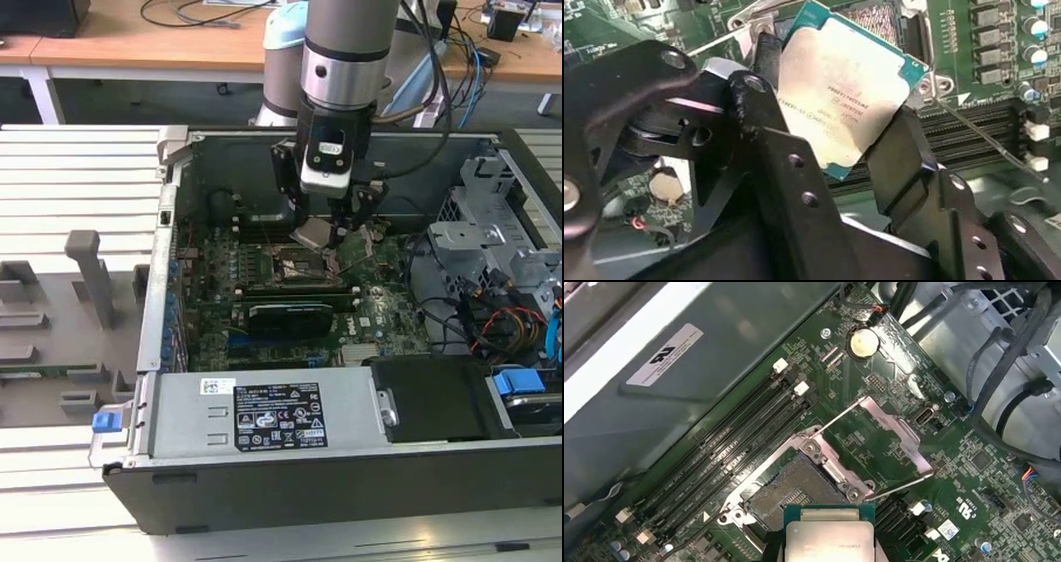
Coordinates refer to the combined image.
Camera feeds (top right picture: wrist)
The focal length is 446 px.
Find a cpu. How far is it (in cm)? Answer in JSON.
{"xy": [849, 79], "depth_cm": 14.1}
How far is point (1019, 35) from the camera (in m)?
0.22
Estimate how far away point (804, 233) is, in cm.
7.1
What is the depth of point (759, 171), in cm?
8.4
